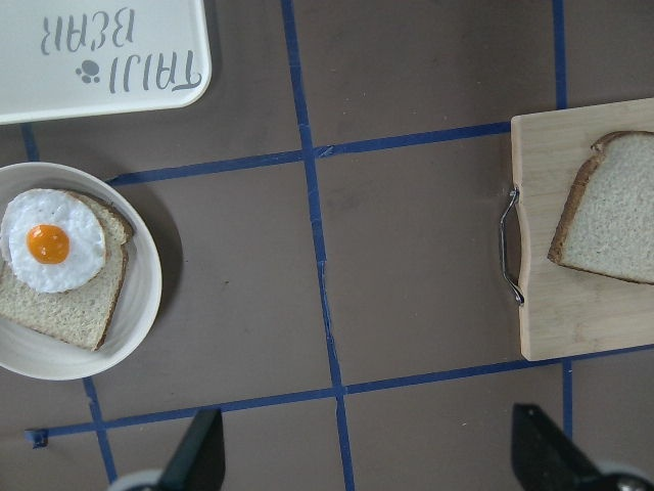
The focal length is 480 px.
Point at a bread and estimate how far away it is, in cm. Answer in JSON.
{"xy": [614, 210], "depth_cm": 43.0}
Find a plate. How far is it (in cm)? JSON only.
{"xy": [149, 296], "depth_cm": 43.5}
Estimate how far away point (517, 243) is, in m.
0.458
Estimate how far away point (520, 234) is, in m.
0.453
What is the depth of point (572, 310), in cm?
46.0
